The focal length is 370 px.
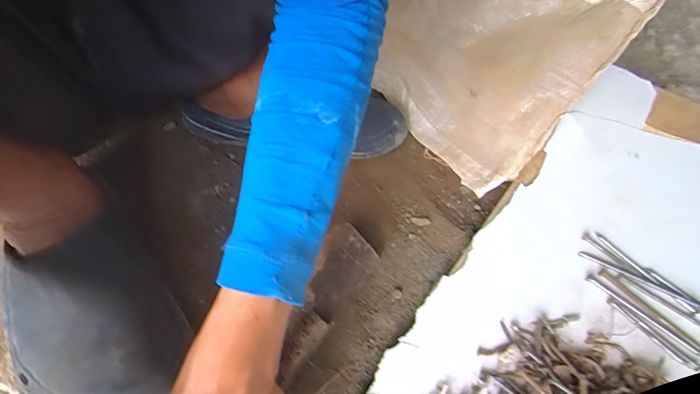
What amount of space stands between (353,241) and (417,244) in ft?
0.270

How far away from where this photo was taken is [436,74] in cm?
50.3

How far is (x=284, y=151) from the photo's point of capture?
210 millimetres

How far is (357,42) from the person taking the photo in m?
0.221

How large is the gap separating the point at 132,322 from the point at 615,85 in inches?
24.75

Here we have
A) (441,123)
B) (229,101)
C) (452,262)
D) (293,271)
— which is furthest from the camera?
(441,123)

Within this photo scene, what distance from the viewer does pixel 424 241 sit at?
39.0 centimetres

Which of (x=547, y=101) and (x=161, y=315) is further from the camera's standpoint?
(x=547, y=101)

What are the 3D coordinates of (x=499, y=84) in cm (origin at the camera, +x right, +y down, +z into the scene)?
(18.6, -14.0, 45.8)

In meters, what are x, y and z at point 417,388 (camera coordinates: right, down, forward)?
(0.055, 0.156, 0.297)

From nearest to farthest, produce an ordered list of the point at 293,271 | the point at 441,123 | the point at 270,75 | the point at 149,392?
the point at 293,271 < the point at 270,75 < the point at 149,392 < the point at 441,123

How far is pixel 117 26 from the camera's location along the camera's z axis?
0.904ft

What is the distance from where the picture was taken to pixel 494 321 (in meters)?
0.329

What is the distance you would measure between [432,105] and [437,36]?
0.374ft

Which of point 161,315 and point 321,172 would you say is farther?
point 161,315

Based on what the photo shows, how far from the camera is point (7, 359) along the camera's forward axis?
0.994ft

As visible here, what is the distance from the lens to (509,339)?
1.056 ft

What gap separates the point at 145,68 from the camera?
30.7cm

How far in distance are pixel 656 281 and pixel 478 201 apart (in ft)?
0.596

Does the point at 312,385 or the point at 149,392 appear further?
the point at 312,385

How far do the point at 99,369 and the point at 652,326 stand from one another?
46.4 centimetres

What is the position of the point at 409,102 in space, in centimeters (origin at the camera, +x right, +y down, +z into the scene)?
(8.0, -12.6, 49.1)

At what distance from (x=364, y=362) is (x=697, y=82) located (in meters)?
0.644
